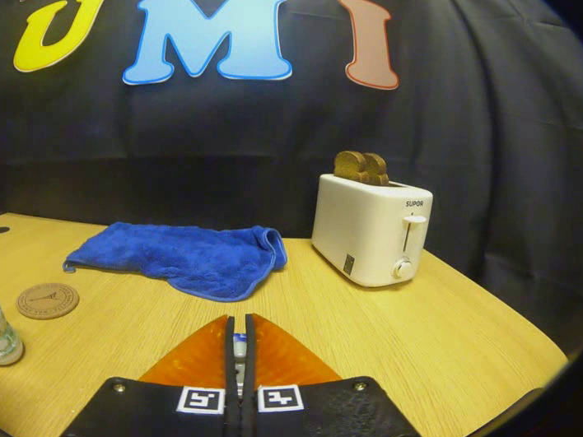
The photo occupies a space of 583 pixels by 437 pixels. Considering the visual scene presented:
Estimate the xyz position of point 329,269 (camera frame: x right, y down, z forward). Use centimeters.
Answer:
(7.0, 10.0, 44.9)

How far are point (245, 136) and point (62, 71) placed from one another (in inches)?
19.67

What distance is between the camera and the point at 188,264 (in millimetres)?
363

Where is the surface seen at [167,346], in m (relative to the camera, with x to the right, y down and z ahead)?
(-0.116, 0.151, 0.215)

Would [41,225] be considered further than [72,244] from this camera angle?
Yes

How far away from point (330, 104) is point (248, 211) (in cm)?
33.5

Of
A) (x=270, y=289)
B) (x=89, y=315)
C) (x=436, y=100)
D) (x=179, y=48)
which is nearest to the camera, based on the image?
(x=89, y=315)

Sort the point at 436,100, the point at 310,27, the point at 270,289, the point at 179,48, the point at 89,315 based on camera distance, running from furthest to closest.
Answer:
the point at 436,100 → the point at 310,27 → the point at 179,48 → the point at 270,289 → the point at 89,315

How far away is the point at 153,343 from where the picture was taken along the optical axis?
0.213 meters

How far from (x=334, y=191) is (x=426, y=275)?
0.251 meters

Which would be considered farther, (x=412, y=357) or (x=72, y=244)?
(x=72, y=244)

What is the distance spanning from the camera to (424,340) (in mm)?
257

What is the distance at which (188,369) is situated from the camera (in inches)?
3.20

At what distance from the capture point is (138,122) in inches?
17.27

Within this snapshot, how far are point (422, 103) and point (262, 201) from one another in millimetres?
543

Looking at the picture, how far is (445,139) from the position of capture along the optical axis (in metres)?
0.597

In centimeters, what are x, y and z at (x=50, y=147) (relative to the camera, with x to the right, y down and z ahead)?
(-55.0, -18.7, 39.6)

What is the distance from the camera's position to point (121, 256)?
1.114 feet

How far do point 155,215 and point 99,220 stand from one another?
15.2cm

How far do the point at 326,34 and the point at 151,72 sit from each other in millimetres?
424

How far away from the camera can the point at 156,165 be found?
47.9cm

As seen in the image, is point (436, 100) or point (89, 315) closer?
point (89, 315)

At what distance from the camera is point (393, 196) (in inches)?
13.42
